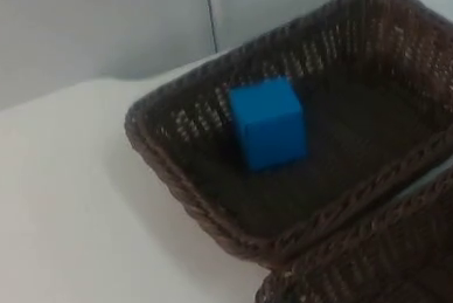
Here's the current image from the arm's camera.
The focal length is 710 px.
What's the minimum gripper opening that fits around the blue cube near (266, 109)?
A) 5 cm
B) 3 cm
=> A) 5 cm
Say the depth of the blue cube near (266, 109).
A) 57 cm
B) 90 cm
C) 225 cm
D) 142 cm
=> A) 57 cm
